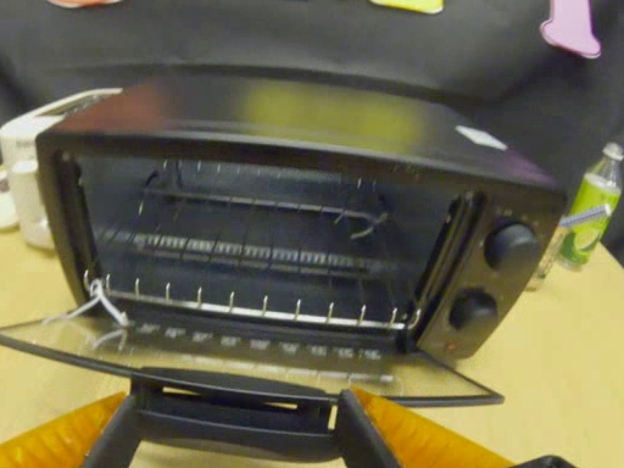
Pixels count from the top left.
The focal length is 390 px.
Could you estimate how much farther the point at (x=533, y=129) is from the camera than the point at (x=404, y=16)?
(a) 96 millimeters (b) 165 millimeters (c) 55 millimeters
(a) 96 millimeters
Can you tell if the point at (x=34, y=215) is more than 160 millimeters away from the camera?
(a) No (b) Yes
(b) Yes
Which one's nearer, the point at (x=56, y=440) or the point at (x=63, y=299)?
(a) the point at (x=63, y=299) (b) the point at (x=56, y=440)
(b) the point at (x=56, y=440)
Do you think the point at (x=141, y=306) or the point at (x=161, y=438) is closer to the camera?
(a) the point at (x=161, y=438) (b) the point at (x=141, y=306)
(a) the point at (x=161, y=438)
